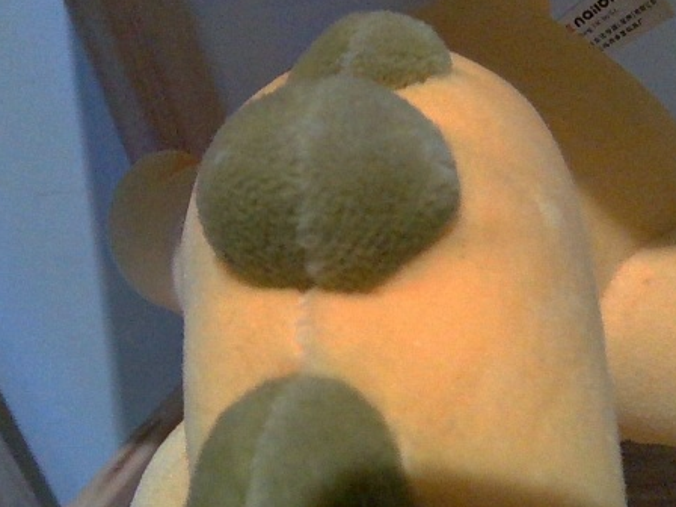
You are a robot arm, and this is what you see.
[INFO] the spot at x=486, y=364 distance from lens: 0.07 m
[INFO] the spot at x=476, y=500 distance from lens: 0.06 m
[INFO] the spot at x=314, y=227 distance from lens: 0.06 m
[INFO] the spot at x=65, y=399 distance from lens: 0.47 m
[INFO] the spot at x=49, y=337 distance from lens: 0.44 m
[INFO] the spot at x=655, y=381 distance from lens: 0.11 m
